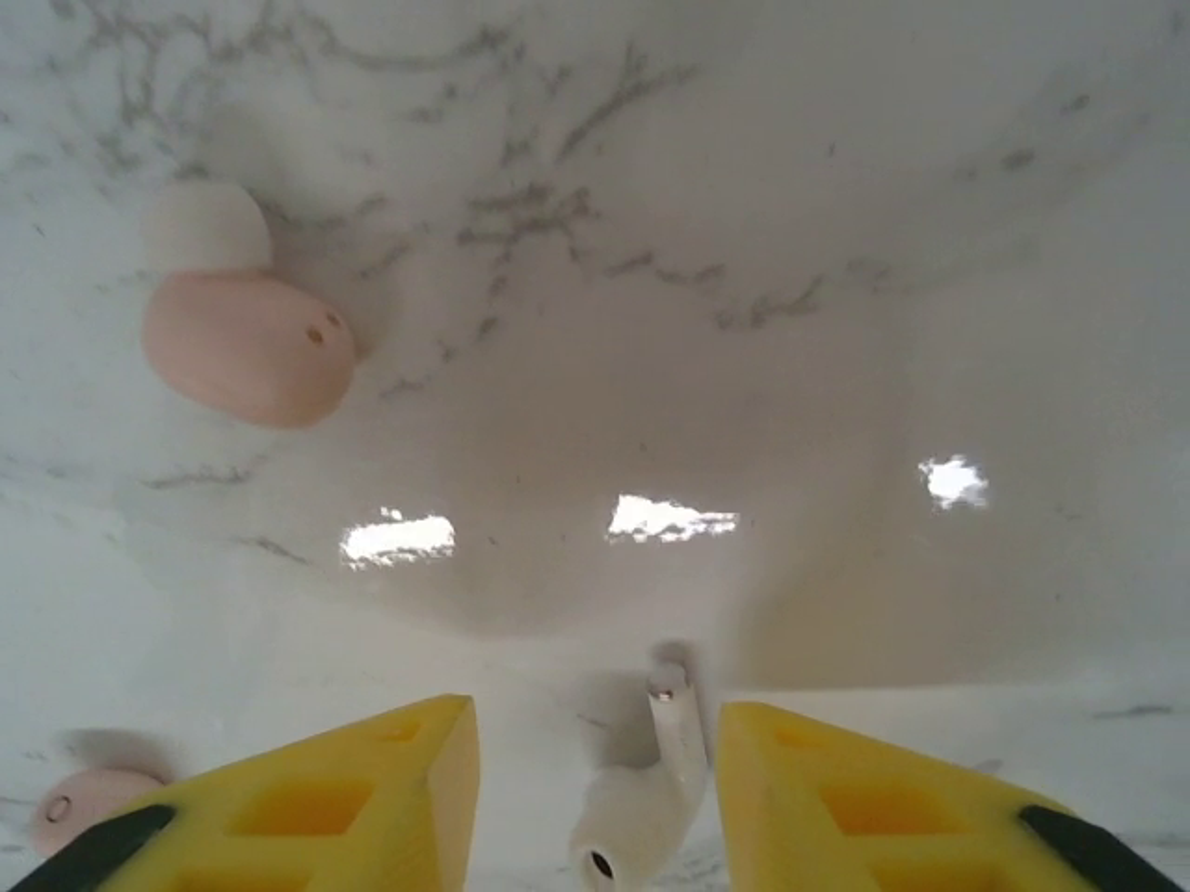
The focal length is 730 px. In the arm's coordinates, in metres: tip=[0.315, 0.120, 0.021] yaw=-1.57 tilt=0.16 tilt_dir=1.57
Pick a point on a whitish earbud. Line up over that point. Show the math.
Whitish earbud: pixel (638, 813)
Where the gripper would land: (615, 671)
Gap right in the picture ≈ 0.005 m
Gap up in the picture ≈ -0.015 m
Picture right, in the arm's axes = (cos(yaw), sin(yaw)) = (cos(-1.57), sin(-1.57)) = (0.001, -1.000)
Picture up, in the arm's axes = (-sin(yaw), cos(yaw)) = (1.000, 0.001)
Move = gap right × picture right + gap up × picture up = 0.005 × (0.001, -1.000) + (-0.015) × (1.000, 0.001) = (-0.015, -0.005) m
Target = tip + move = (0.315, 0.120) + (-0.015, -0.005) = (0.300, 0.115) m
Length of the move = √((-0.015)² + (-0.005)²) = 0.016 m
Lined up before the move (within 0.02 m)? 0.016 < 0.02, so yes
